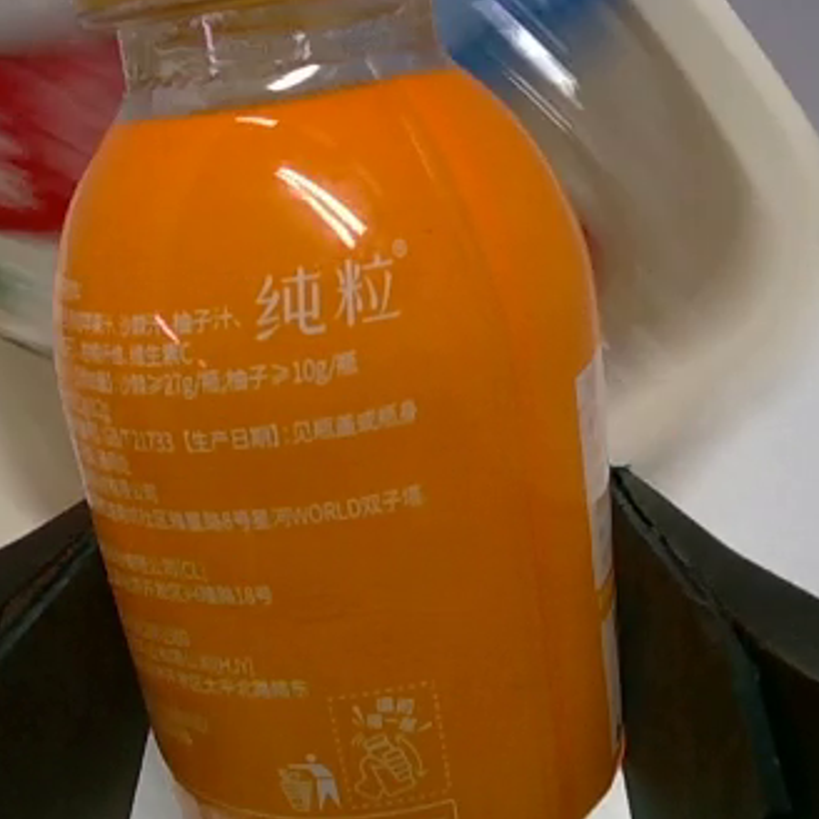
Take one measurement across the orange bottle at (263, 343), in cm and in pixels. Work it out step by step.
Actual span ≈ 5.4 cm
Endpoints: (61, 366), (592, 307)
Span in the image = √((592 - 61)² + (366 - 307)²) = 534 px
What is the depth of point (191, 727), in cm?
10.2
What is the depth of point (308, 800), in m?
0.10
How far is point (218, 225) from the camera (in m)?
0.09
